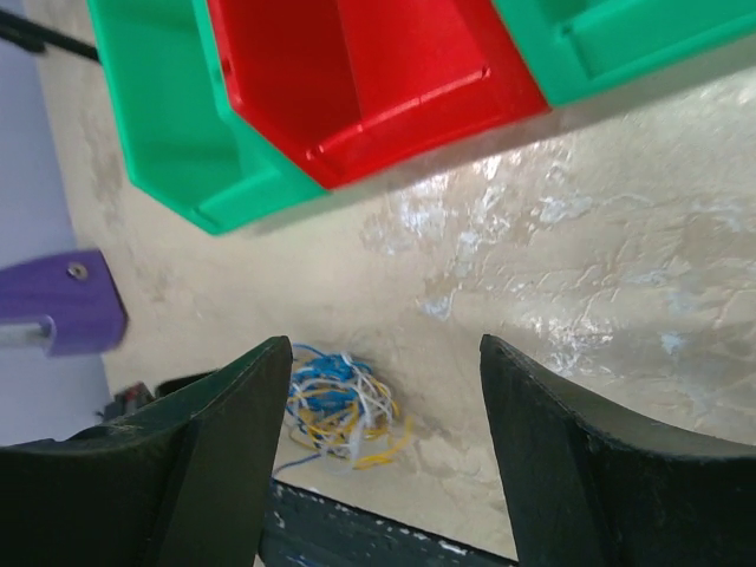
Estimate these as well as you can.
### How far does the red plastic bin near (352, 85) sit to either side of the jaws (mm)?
Estimate: 18 millimeters left.

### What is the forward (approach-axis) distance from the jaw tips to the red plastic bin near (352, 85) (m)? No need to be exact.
0.16 meters forward.

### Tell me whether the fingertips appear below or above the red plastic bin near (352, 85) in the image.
The fingertips appear below the red plastic bin near (352, 85) in the image.

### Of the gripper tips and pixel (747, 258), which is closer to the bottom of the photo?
The gripper tips are nearer the bottom of the photo than pixel (747, 258).

